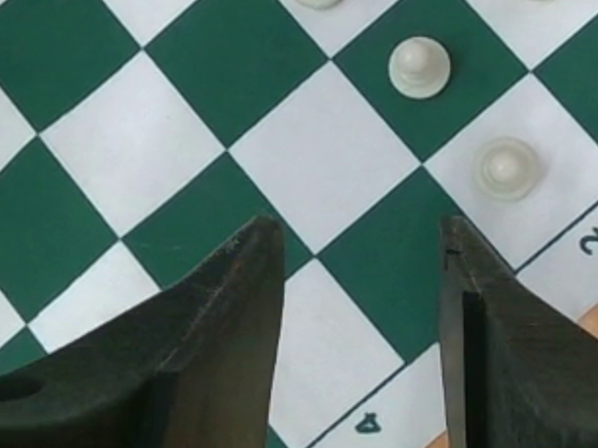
Point (343, 404) has a depth from the camera of 22 centimetres.
Measured point to point, point (454, 65) and point (343, 404) are 9 centimetres apart.
The distance from the camera to point (334, 256) is 22 centimetres.
